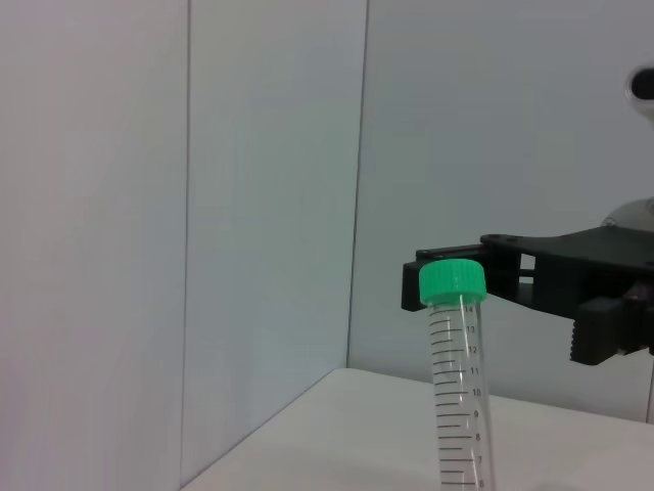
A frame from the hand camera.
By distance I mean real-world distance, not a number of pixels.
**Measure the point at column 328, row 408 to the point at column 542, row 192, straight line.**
About 14.6 inches.

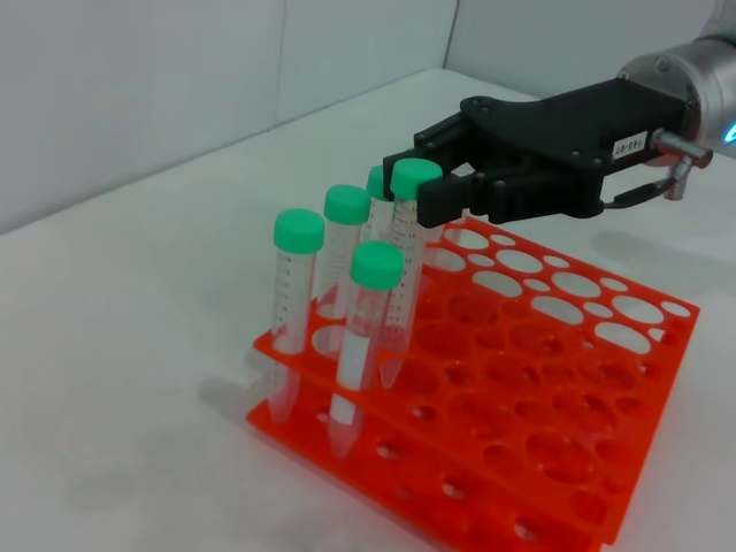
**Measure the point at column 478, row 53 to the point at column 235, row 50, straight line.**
About 18.4 inches.

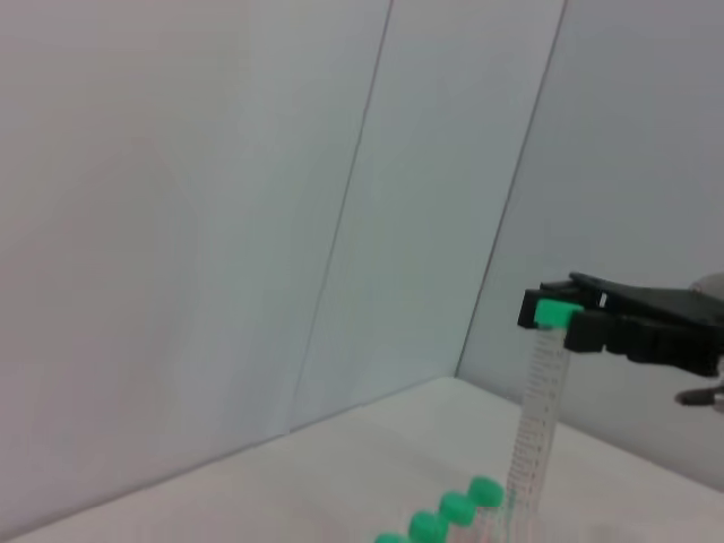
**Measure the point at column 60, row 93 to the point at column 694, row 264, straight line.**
About 29.1 inches.

